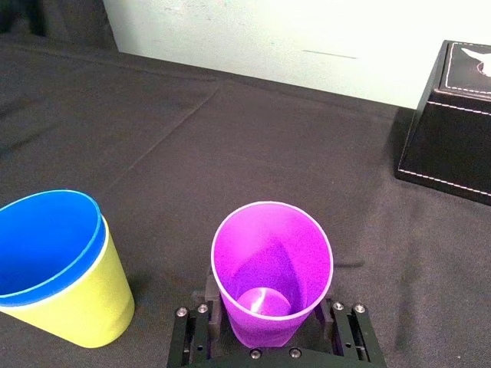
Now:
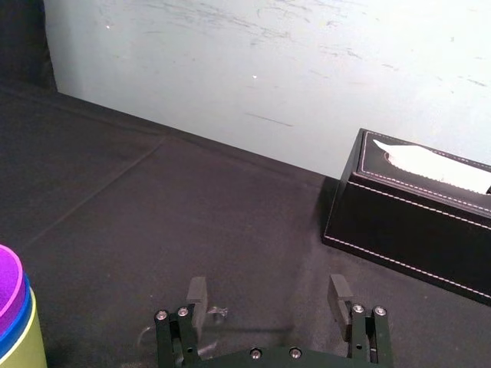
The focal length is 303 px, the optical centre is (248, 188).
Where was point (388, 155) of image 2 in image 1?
[482, 65]
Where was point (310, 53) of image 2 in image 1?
out of view
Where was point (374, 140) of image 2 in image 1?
[464, 50]
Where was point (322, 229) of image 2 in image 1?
[395, 163]
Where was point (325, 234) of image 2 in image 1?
[399, 168]
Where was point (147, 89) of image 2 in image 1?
[202, 39]
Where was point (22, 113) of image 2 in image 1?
[91, 75]
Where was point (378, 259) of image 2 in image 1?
[465, 192]
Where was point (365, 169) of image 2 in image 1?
[450, 85]
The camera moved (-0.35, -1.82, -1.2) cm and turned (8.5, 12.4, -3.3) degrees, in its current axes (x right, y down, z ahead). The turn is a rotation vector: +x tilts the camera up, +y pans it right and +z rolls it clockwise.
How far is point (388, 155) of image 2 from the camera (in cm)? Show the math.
Same point in image 1: (482, 65)
Lens distortion: small
Corrected for the turn = (482, 65) rotated by (-8.5, -12.4, 3.3) degrees = (388, 136)
Shift in y = 136 - 155 = -19 px
Pixels from centre = 136 - 188 = -52 px
Depth = (focal length × move down - pixels from centre × move ahead) / shift = (303 × (-1.82) - (-52) × (-1.2)) / (-19) = (-551.46 - 62.4) / (-19) = -613.86 / (-19) = 32.3 cm
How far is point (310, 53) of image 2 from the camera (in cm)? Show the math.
Same point in image 1: out of view, so can't triangulate
Depth by eye ≈ 61.9 cm
